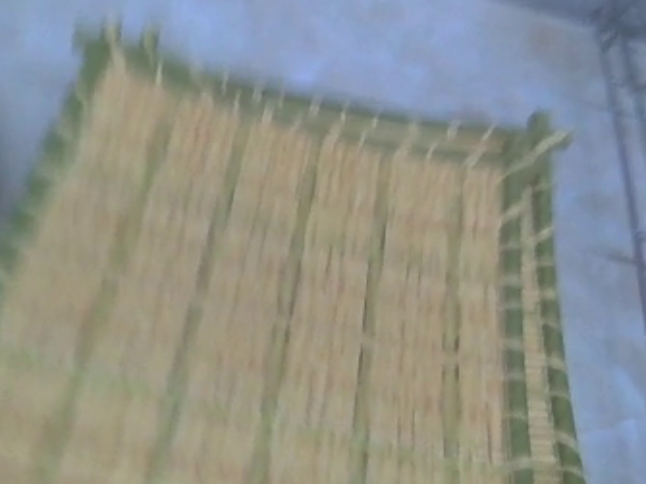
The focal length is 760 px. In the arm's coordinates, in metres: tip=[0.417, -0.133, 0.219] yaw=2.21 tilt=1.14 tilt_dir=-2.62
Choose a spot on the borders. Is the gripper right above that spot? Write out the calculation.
Borders: at (527, 344)
Going straight down, the gripper lands: below the image
Error right in the image ~ 0.144 m
Error up in the image ~ 0.106 m
Image right, in the arm's axes = (cos(yaw), sin(yaw)) = (cos(2.21), sin(2.21)) = (-0.597, 0.803)
Image up, in the arm's axes = (-sin(yaw), cos(yaw)) = (-0.803, -0.597)
Move = error right * image right + error up * image up = 0.144 * (-0.597, 0.803) + 0.106 * (-0.803, -0.597) = (-0.171, 0.052) m
Target = tip + move = (0.417, -0.133) + (-0.171, 0.052) = (0.246, -0.081) m
Length of the move = sqrt((-0.171)**2 + 0.052**2) = 0.179 m
Lined up (within 0.02 m)? 0.179 >= 0.02, so no
